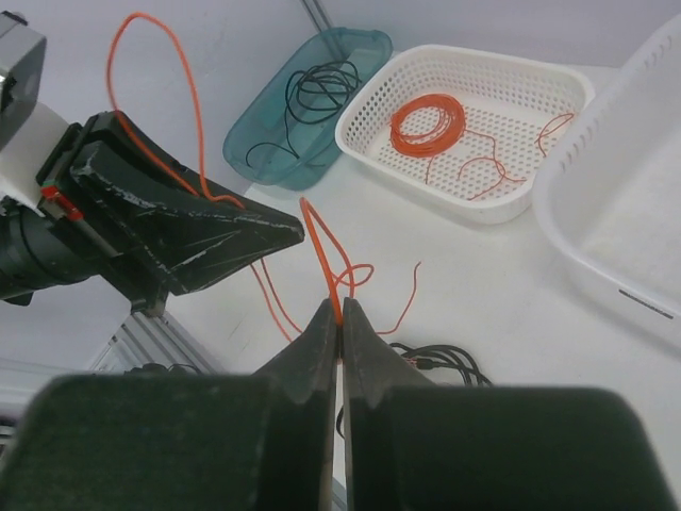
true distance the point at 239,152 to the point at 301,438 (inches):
33.4
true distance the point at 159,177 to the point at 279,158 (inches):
25.9
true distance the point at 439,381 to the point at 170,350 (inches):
19.5
